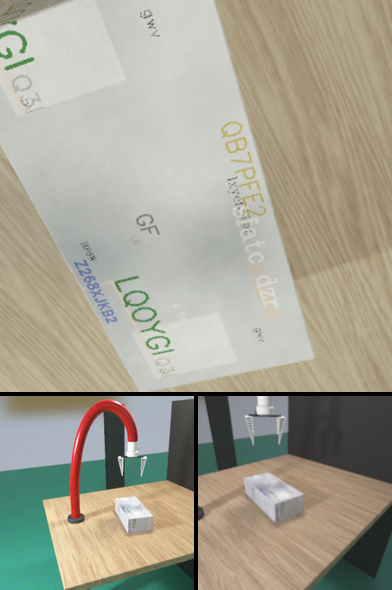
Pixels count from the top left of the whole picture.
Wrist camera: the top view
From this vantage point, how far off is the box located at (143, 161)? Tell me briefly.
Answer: In this image, the depth of the box located at (143, 161) is roughly 26.4 centimeters.
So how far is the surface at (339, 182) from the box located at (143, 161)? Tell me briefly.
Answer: distance from the surface at (339, 182) to the box located at (143, 161) is roughly 15.5 centimeters
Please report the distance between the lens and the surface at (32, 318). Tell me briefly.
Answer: The range from the camera to the surface at (32, 318) is 42.0 centimeters.
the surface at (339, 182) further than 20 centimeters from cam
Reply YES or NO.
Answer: YES
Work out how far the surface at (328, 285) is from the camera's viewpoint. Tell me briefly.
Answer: The camera is separated from the surface at (328, 285) by 41.2 centimeters.
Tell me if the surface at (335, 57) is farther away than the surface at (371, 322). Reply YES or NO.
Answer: NO
